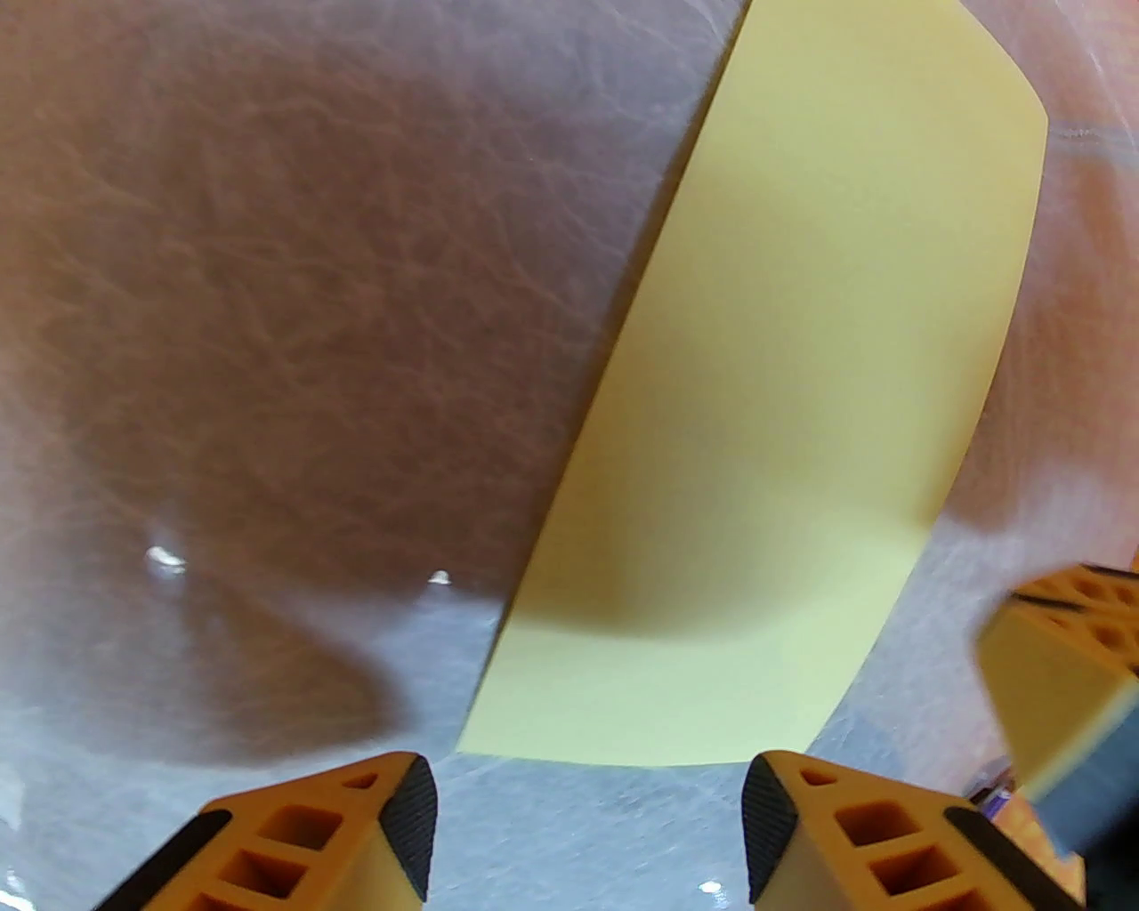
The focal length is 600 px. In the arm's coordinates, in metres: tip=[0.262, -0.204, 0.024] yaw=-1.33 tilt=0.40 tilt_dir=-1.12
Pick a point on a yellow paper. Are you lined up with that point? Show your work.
Yellow paper: at (772, 441)
Spot straight below the gripper: (504, 690)
Offset right in the image ≈ 0.053 m
Offset up in the image ≈ 0.044 m
Image right, in the arm's axes = (cos(yaw), sin(yaw)) = (cos(-1.33), sin(-1.33)) = (0.238, -0.971)
Image up, in the arm's axes = (-sin(yaw), cos(yaw)) = (0.971, 0.238)
Move = offset right × image right + offset up × image up = 0.053 × (0.238, -0.971) + 0.044 × (0.971, 0.238) = (0.055, -0.041) m
Goal = tip + move = (0.262, -0.204) + (0.055, -0.041) = (0.317, -0.245) m
Length of the move = √(0.055² + (-0.041)²) = 0.069 m
Lined up (within 0.02 m)? 0.069 ≥ 0.02, so no
